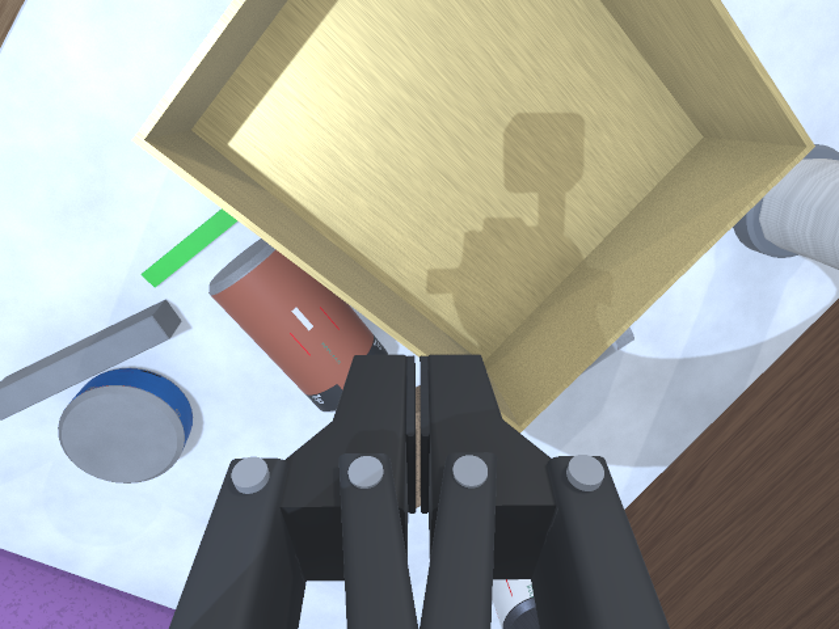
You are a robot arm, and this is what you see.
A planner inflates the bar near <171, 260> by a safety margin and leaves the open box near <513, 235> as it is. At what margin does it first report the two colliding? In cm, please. 0.7 cm
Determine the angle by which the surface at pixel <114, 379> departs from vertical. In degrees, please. 0 degrees
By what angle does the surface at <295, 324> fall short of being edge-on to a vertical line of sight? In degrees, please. 81 degrees
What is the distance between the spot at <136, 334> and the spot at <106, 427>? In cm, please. 7.8 cm
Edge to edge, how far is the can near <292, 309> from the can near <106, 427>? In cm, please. 8.4 cm
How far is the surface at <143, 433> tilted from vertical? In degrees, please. 90 degrees
